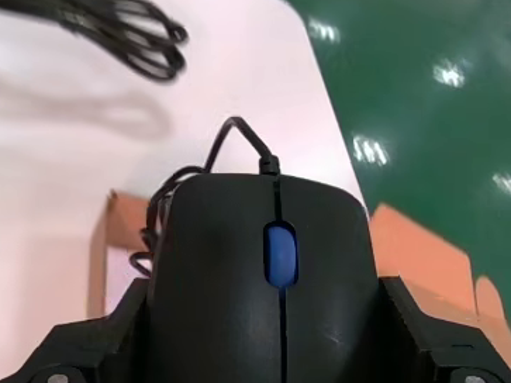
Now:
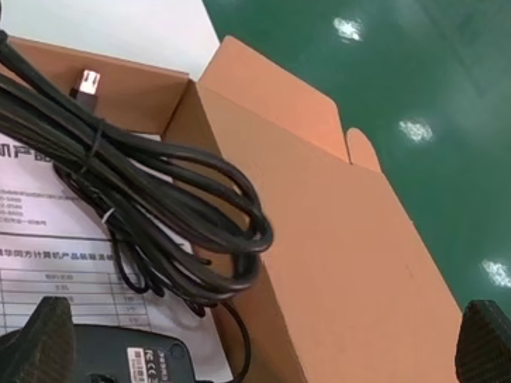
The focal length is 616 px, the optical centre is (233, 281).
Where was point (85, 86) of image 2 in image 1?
hidden
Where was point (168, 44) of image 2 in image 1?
[311, 170]
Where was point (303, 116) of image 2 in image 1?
[436, 261]
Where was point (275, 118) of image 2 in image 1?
[412, 265]
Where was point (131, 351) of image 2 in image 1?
out of view
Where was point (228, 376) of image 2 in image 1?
out of view
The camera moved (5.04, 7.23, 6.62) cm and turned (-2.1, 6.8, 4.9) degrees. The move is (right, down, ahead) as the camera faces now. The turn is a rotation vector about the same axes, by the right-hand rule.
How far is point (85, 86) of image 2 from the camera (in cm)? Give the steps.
Match in image 1: hidden, so can't triangulate
Depth by eye: about 35.5 cm
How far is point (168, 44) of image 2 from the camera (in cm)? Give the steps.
Match in image 1: (311, 170)
Lens distortion: small
With the camera's turn undone = (311, 170) rotated by (2.1, -6.8, -4.9) degrees = (227, 144)
Disparity in y = 144 - 44 = 100 px
Pixels from centre = 144 - 281 = -137 px
Depth = (focal length * move down - pixels from centre * move ahead) / disparity = (616 * 7.23 - (-137) * 6.62) / 100 = (4453.68 - (-906.94)) / 100 = 5360.62 / 100 = 53.6 cm
